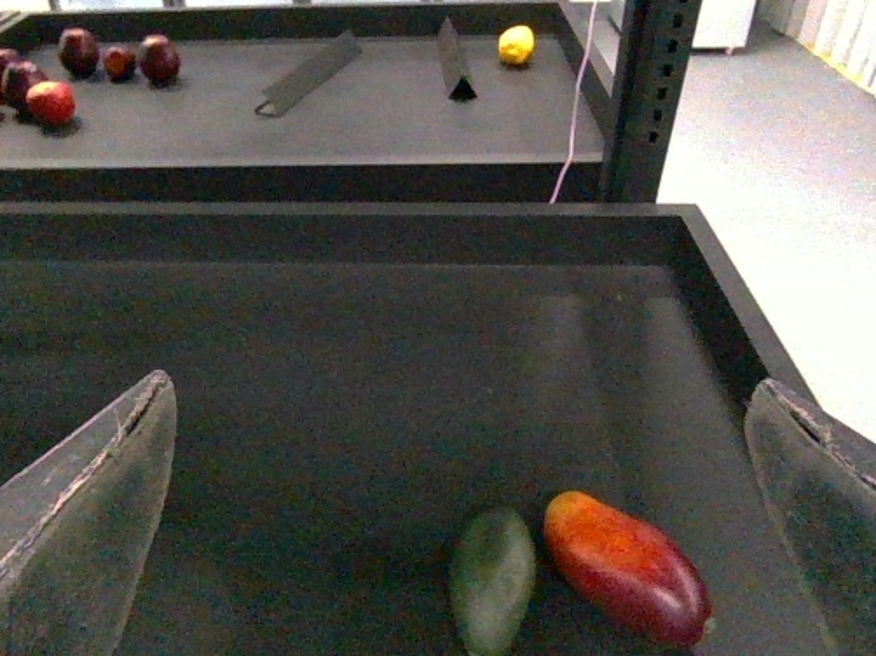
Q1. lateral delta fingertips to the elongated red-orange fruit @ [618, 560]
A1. Right: 5.3 inches

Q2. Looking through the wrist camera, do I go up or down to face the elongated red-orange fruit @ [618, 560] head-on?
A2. Down

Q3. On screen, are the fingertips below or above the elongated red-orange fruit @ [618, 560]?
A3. Above

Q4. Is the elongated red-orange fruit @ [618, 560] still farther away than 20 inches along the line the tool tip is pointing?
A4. No

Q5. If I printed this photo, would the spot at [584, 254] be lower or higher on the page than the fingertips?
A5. Higher

